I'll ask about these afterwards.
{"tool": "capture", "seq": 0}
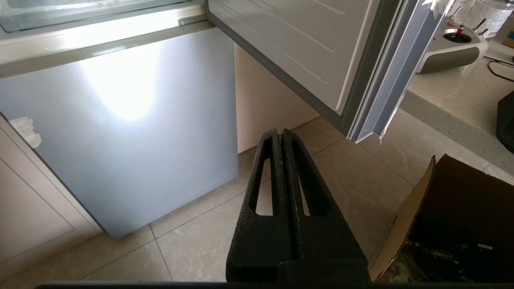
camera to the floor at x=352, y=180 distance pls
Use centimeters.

130.9

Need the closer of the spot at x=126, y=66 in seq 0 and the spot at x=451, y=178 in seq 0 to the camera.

spot at x=126, y=66 in seq 0

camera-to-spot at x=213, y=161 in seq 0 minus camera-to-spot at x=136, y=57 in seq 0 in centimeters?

42.1

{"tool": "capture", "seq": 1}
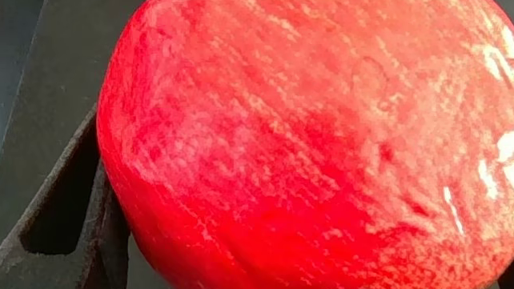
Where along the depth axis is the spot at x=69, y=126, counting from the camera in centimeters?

18.3

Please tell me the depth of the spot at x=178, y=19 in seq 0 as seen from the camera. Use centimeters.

73.7

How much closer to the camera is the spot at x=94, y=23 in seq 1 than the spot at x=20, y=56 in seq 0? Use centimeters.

40.3

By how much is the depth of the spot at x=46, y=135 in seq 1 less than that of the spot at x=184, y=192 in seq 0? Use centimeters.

93.2

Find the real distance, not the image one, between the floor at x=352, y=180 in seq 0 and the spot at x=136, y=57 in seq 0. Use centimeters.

109.1

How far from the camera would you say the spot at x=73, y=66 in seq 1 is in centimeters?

19.0

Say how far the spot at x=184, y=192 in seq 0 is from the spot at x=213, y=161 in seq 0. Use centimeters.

18.8

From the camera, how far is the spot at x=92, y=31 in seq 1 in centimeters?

19.2

